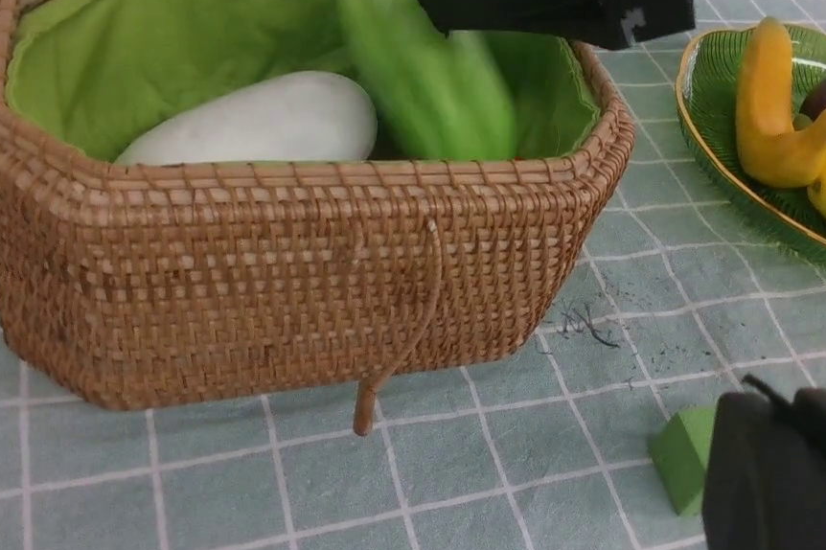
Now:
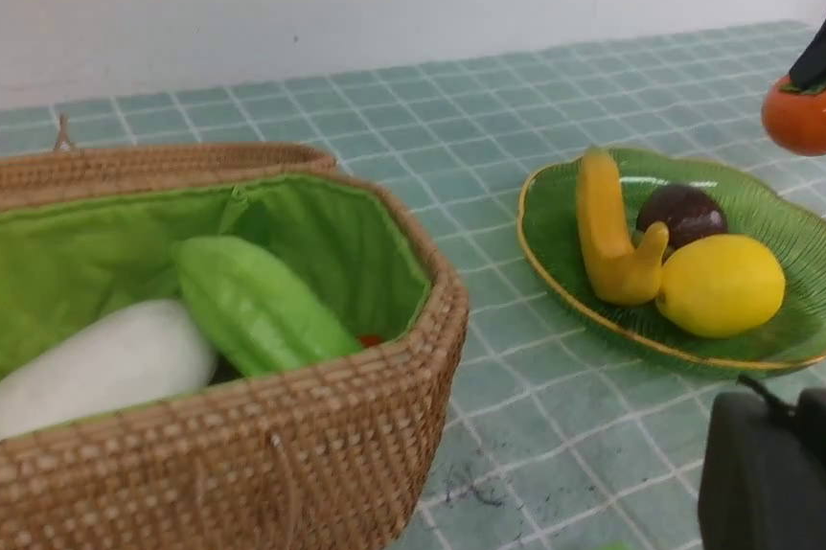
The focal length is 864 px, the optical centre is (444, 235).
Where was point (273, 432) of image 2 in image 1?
[431, 218]
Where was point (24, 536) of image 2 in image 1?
[187, 259]
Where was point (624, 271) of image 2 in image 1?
[785, 150]
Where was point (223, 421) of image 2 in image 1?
[387, 195]
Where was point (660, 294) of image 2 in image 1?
[816, 182]
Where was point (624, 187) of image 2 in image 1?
[794, 67]
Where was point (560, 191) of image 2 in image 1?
[723, 59]
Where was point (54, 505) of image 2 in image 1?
[220, 237]
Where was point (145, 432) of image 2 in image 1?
[313, 188]
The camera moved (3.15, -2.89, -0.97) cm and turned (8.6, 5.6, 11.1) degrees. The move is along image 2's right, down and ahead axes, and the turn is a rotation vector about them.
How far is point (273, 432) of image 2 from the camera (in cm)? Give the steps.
In image 1: (431, 218)
Lens distortion: small
With the camera's turn undone = (431, 218) rotated by (-8.6, -5.6, -11.1) degrees = (356, 359)
Shift in x = 356 - 273 = 83 px
Pixels from centre = 356 - 444 = -88 px
Depth = (focal length * move right - pixels from centre * move ahead) / shift = (864 * 3.15 - (-88) * (-0.97)) / 83 = (2721.6 - 85.36) / 83 = 2636.24 / 83 = 31.8 cm
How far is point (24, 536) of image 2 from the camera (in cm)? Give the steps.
In image 1: (187, 259)
Lens distortion: small
With the camera's turn undone = (187, 259) rotated by (-8.6, -5.6, -11.1) degrees = (109, 453)
Shift in x = 109 - 24 = 85 px
Pixels from centre = 109 - 444 = -335 px
Depth = (focal length * move right - pixels from centre * move ahead) / shift = (864 * 3.15 - (-335) * (-0.97)) / 85 = (2721.6 - 324.95) / 85 = 2396.65 / 85 = 28.2 cm
